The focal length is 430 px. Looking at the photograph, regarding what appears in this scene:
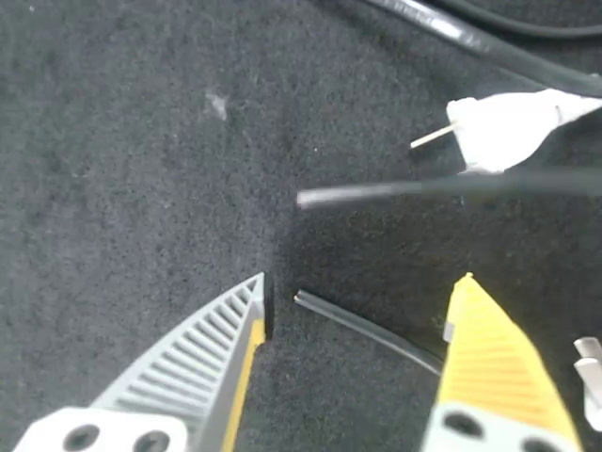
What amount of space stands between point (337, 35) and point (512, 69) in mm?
49

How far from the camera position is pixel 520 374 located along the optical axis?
0.084m

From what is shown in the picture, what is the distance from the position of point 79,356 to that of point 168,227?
0.055 metres

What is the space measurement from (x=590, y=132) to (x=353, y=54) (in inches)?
2.78

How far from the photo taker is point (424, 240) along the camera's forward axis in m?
0.129

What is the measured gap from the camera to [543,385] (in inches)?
3.21

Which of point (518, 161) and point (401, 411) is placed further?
point (401, 411)

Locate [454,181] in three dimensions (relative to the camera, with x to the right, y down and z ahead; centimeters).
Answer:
(4.8, -1.1, 12.4)

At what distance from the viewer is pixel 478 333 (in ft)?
0.313

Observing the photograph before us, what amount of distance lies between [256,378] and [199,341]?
0.051 metres

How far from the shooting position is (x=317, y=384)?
140mm

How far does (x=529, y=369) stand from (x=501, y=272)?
0.050 meters

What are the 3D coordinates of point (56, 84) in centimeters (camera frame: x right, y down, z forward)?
(-6.8, -3.9, 12.4)

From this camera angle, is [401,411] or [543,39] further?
[401,411]

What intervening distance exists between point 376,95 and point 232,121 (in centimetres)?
4.2

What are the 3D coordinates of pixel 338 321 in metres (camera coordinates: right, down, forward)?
(0.015, 0.032, 0.135)

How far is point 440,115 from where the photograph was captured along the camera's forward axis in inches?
4.78

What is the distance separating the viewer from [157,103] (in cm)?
12.4

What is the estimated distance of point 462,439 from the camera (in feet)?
0.220

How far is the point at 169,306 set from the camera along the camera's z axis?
0.136 metres
